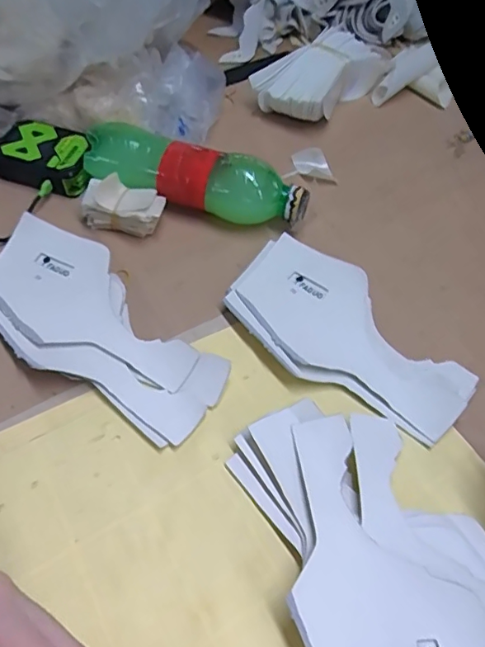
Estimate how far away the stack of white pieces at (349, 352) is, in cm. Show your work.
Edges: (257, 256), (445, 433)
Real size ≈ 20.1 cm
Size in the image = √((445 − 257)² + (433 − 256)²) = 258 px
Focal length ≈ 510 px
Depth = focal length × real size / size in the image = 510 × 20.1 / 258 = 39.7 cm
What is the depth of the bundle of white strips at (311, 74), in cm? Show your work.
Edges: (263, 112), (370, 46)
Real size ≈ 14.2 cm
Size in the image = √((370 − 263)² + (112 − 46)²) = 126 px
Depth = focal length × real size / size in the image = 510 × 14.2 / 126 = 57.5 cm
